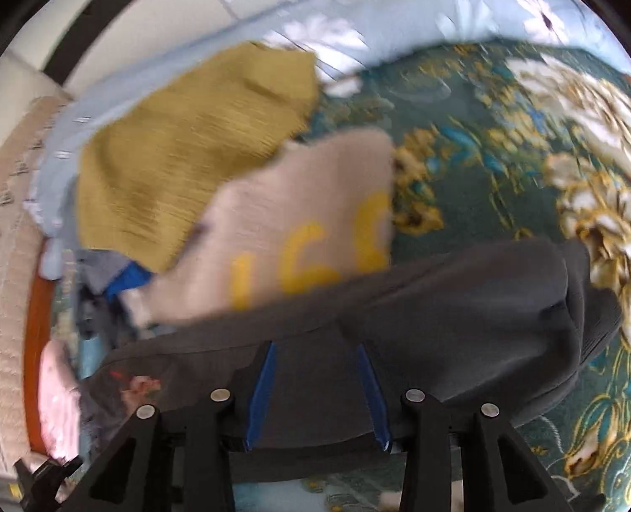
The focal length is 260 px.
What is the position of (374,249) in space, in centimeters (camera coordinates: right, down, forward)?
(3.9, -0.5, 17.0)

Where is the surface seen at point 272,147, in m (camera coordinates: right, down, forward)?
(-0.048, -0.122, 0.268)

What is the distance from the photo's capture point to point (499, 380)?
0.117 m

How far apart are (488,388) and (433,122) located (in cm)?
23.6

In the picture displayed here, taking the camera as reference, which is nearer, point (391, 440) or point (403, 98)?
point (391, 440)

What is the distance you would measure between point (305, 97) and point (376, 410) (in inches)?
12.78

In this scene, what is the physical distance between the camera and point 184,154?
9.67 inches

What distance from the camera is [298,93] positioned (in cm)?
27.3

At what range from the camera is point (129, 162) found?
230 millimetres

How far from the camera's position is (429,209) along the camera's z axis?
18.7cm

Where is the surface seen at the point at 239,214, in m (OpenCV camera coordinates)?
(-0.063, -0.035, 0.207)

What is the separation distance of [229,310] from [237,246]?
5.6 cm

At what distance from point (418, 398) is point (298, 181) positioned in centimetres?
16.2

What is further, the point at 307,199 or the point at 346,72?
the point at 346,72

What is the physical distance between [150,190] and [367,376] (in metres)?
0.282

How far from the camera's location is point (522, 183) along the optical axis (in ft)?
0.523

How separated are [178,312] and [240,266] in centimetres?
8.6

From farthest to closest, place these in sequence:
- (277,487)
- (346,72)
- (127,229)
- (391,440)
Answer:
1. (346,72)
2. (127,229)
3. (277,487)
4. (391,440)

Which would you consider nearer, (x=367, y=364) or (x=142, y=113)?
(x=367, y=364)

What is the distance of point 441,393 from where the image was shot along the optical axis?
0.384 ft

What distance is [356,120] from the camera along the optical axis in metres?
0.251

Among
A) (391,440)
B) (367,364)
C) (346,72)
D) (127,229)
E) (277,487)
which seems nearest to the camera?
(391,440)

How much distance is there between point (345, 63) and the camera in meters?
0.268
